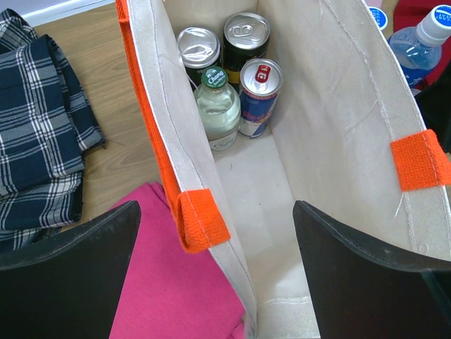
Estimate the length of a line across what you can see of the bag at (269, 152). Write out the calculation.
True size ≈ 18.4 cm
Endpoints: (163, 184), (417, 109)
Size in pixels = √((417 − 163)² + (184 − 109)²) = 265 px
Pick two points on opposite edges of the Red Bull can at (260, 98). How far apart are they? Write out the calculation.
True size ≈ 4.4 cm
Endpoints: (240, 98), (276, 99)
Size in pixels = √((276 − 240)² + (99 − 98)²) = 36 px
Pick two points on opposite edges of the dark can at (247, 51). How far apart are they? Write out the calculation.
True size ≈ 5.2 cm
Endpoints: (223, 51), (266, 52)
Size in pixels = √((266 − 223)² + (52 − 51)²) = 43 px
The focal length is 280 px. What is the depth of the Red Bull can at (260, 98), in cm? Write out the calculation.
Depth = focal length × true size ÷ size in pixels = 280 × 4.4 ÷ 36 = 34.2 cm
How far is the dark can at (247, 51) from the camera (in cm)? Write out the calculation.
Depth = focal length × true size ÷ size in pixels = 280 × 5.2 ÷ 43 = 33.9 cm
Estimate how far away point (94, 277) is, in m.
0.100
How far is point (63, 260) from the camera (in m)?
0.081
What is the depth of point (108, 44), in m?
0.490
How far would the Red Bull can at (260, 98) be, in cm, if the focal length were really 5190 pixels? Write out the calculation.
Depth = focal length × true size ÷ size in pixels = 5190 × 4.4 ÷ 36 = 634.3 cm
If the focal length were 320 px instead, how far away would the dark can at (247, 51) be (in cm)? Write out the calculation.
Depth = focal length × true size ÷ size in pixels = 320 × 5.2 ÷ 43 = 38.7 cm
